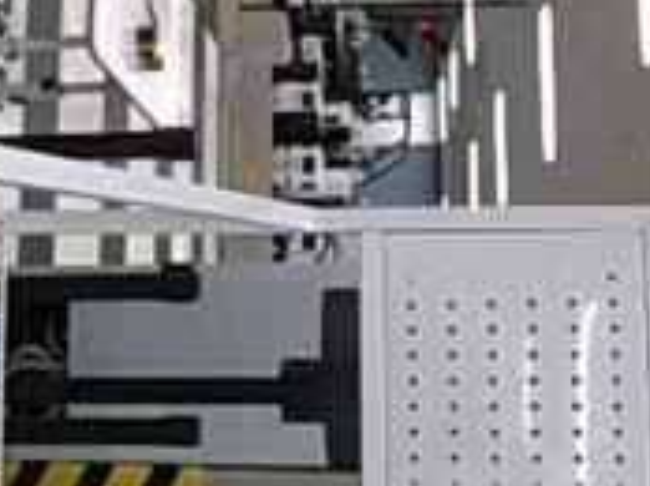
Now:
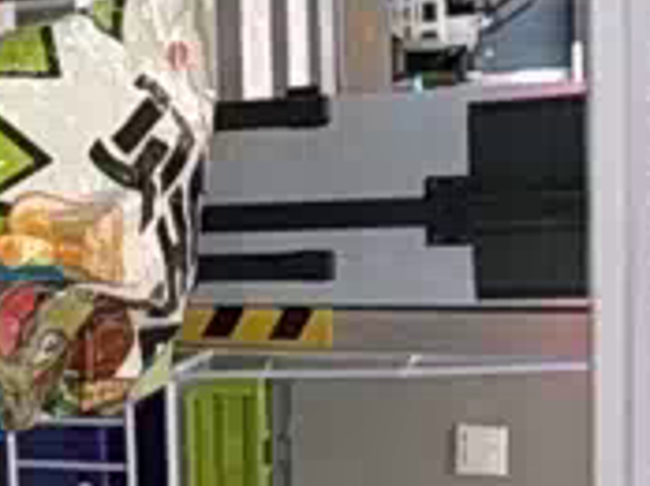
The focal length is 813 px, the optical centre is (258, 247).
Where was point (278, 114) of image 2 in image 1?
[156, 288]
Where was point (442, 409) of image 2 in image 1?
out of view
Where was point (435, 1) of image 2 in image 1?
[314, 155]
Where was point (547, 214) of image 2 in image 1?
hidden
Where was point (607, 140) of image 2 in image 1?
[372, 416]
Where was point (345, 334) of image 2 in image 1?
out of view
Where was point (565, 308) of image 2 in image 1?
hidden
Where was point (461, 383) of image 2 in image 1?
out of view
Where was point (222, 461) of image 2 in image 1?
out of view
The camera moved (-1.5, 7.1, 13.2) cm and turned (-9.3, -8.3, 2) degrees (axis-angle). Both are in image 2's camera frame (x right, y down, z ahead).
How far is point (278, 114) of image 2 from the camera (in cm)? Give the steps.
Same point in image 1: (156, 288)
Lens distortion: small
Without the rotation = (156, 288) rotated by (9.3, 8.3, -2) degrees = (274, 157)
Parallax in y = 157 - 114 = 43 px
Pixels from centre = 157 - 247 = -90 px
Depth = (focal length * move down - pixels from centre * move ahead) / parallax = (813 * 7.1 - (-90) * 13.2) / 43 = (5772.3 - (-1188)) / 43 = 6960.3 / 43 = 161.9 cm
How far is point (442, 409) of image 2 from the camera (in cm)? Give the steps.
Same point in image 1: out of view, so can't triangulate
Estimated depth ~ 202.5 cm
